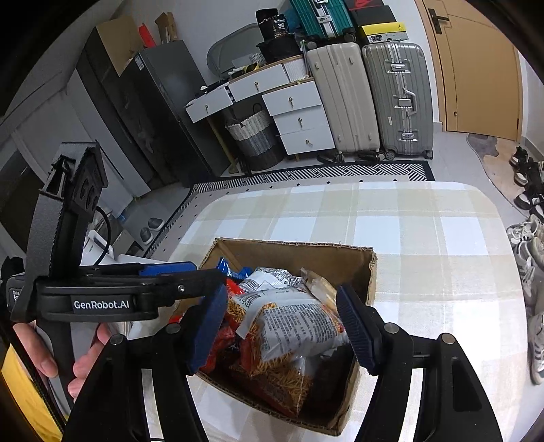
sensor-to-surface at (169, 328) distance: 7 cm
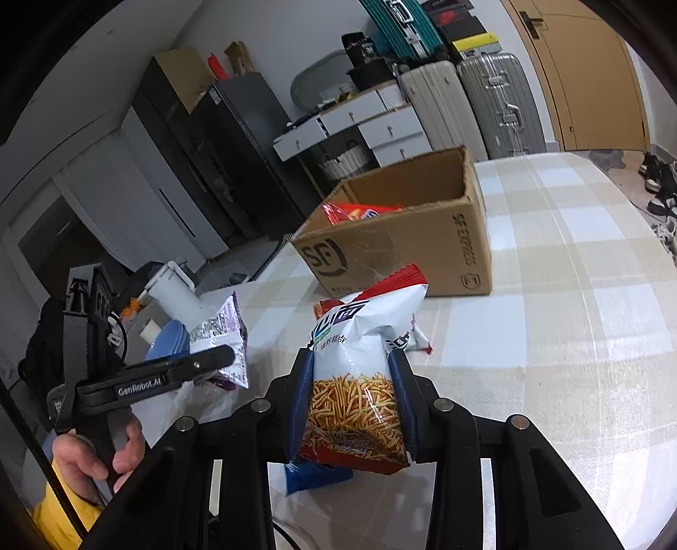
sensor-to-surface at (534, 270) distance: 21 cm
